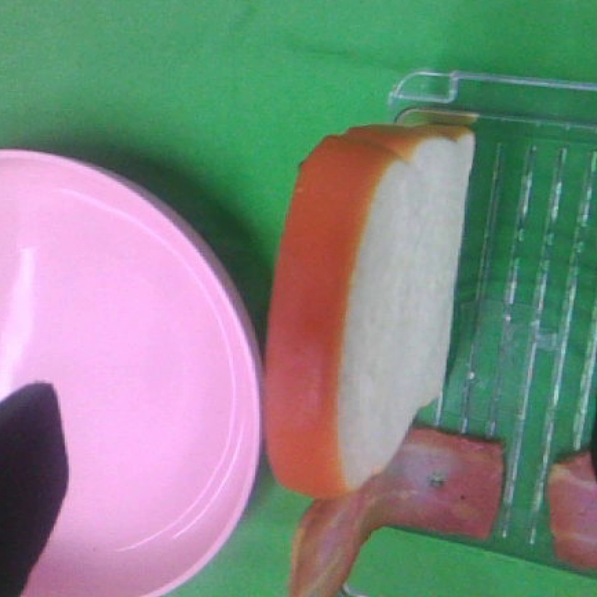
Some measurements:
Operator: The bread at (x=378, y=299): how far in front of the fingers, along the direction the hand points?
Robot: 0.050 m
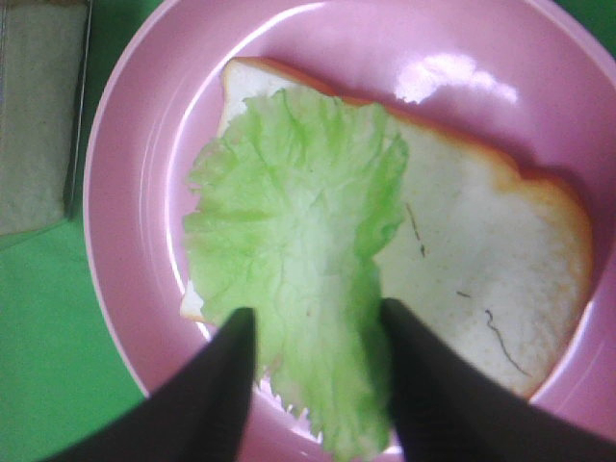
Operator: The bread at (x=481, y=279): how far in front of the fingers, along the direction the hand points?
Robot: 0.024 m
